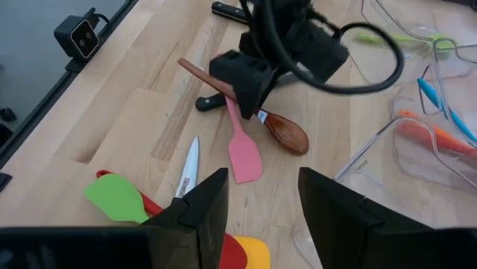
Query: For the TCP to reach the green spatula at (x=115, y=196), what translation is needed in the TCP frame?
A. 5.7 inches right / 3.7 inches down / 4.8 inches forward B. 5.7 inches left / 3.7 inches down / 4.8 inches forward C. 5.7 inches left / 3.7 inches up / 4.8 inches forward D. 5.7 inches right / 3.7 inches up / 4.8 inches forward
Result: B.
Query: lateral offset of the spoon at (x=283, y=134) from the gripper fingers?
A. 1.9 inches right B. 1.9 inches left
Result: A.
Query: Does the hand's line of travel pass the pink spatula at (x=242, y=156) at a distance of 1 inch or less?
A. Yes B. No
Result: B.
Query: Is the steel knife at (x=188, y=175) less than 20 inches from the gripper's fingertips?
A. Yes B. No
Result: A.
